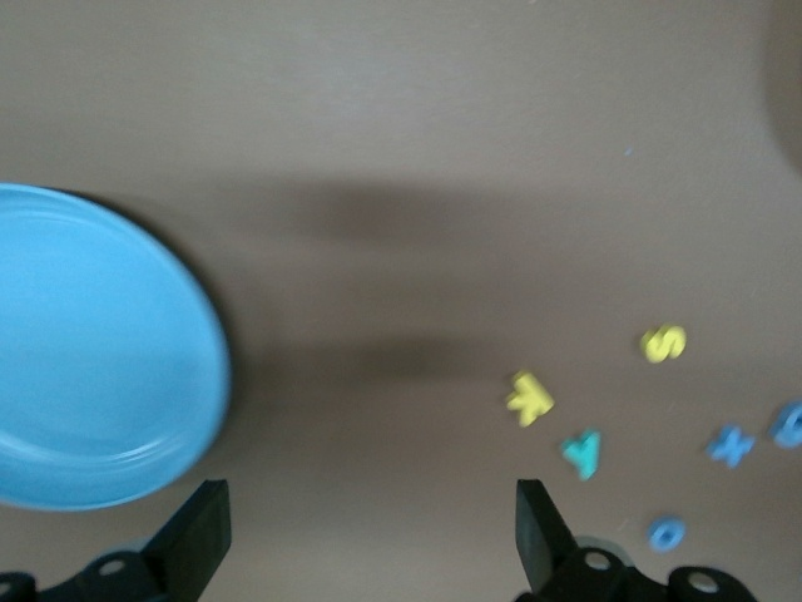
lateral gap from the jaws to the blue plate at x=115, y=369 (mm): 164 to the left
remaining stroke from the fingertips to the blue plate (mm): 128
